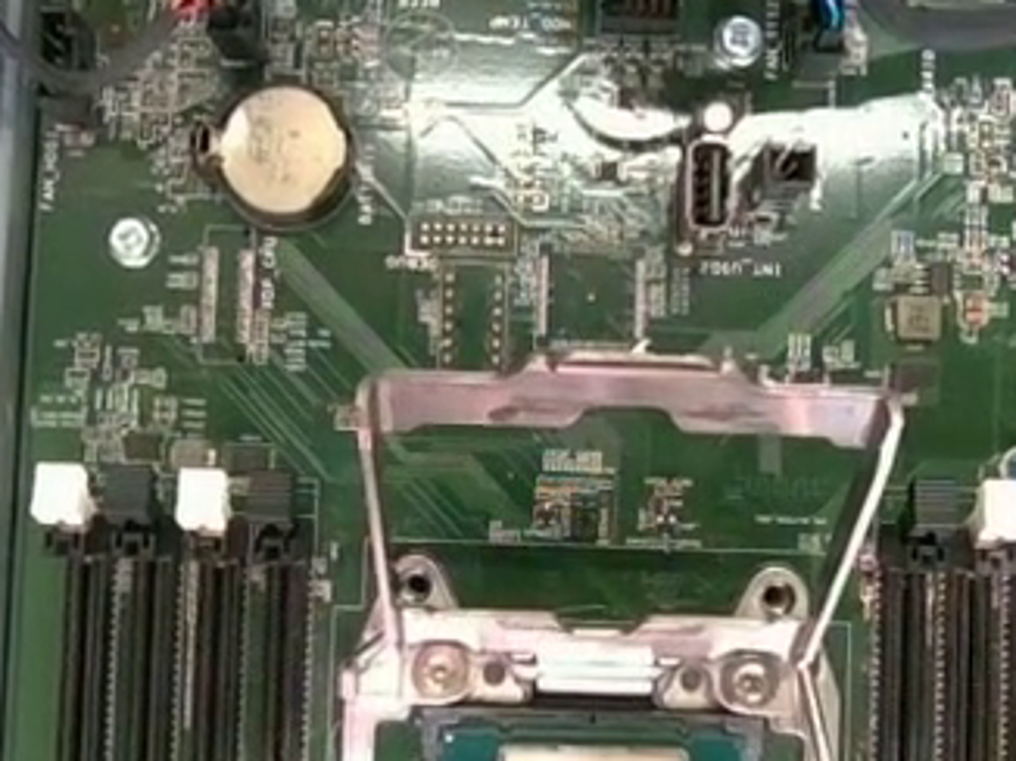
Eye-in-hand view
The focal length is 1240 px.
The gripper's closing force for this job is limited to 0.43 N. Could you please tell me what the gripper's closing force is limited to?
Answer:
The gripper's closing force is limited to 0.43 N.
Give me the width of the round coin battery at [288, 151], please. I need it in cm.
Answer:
roughly 2.0 cm
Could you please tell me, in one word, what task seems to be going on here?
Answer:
Assembly
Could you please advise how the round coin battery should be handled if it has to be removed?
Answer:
Release it gently from its holder and lift it by the edges, without using metal tools that could short it.
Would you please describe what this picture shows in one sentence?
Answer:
The picture shows a green computer motherboard from above, with a round coin battery, memory slots on both sides and a raised metal frame over the processor socket.
